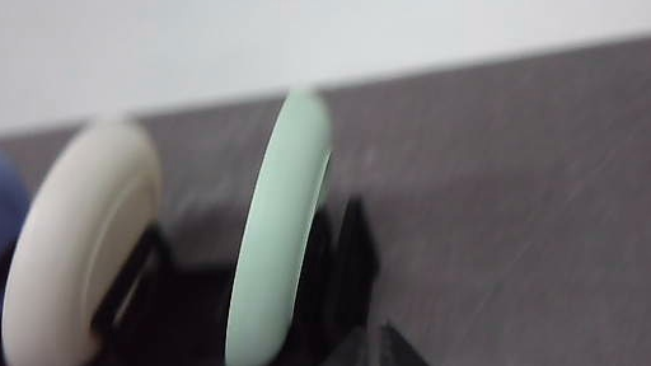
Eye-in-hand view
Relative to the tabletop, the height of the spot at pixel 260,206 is 16.7 cm.
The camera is 33.8 cm above the tabletop.
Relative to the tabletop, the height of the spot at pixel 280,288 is 12.3 cm.
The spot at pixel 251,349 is 9.1 cm above the tabletop.
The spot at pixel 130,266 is 7.1 cm above the tabletop.
